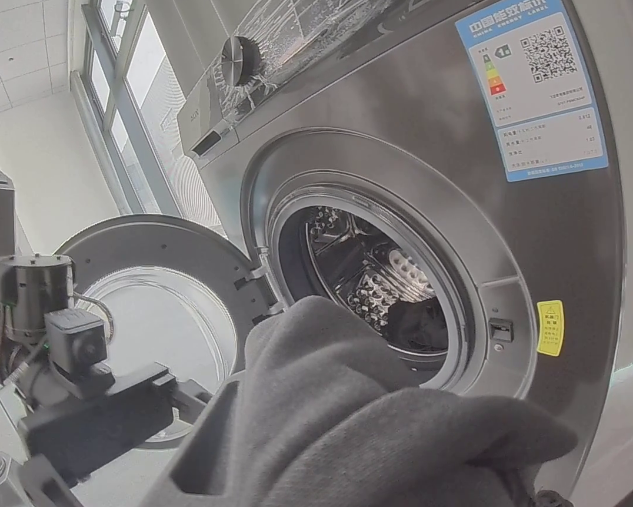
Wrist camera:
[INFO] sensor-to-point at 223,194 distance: 20.3 inches
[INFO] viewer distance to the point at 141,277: 17.3 inches
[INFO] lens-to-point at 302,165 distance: 13.5 inches
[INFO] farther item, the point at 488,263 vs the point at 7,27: the point at 7,27
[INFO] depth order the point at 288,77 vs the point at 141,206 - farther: the point at 141,206
